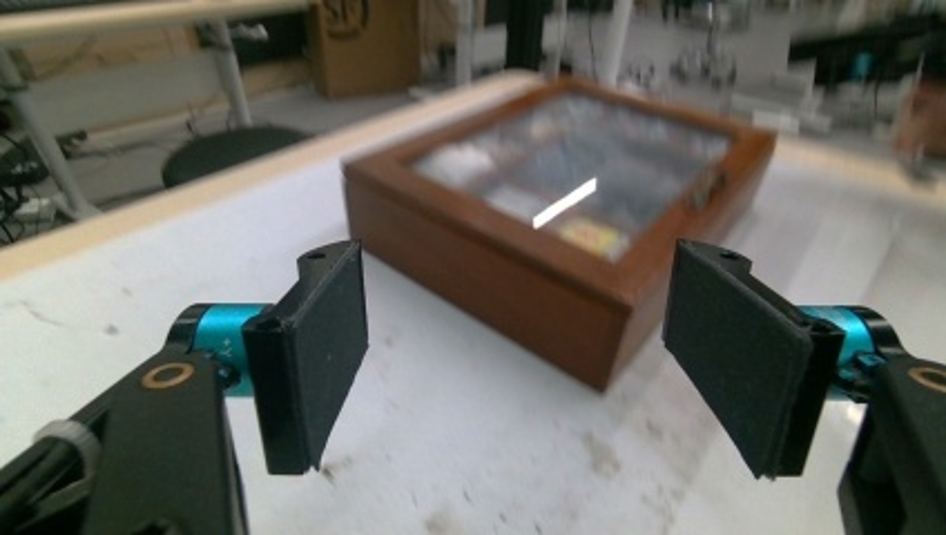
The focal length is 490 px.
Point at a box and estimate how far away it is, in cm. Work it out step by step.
Position in the image: (362, 30)
Endpoints: (311, 49), (418, 49)
Apparent size = 418 − 311 = 107 px
Actual size ≈ 53.7 cm
Depth = focal length × actual size / apparent size = 490 × 53.7 / 107 = 245.9 cm
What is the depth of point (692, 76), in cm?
269.6
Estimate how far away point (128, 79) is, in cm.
146.9
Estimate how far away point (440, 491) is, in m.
0.20
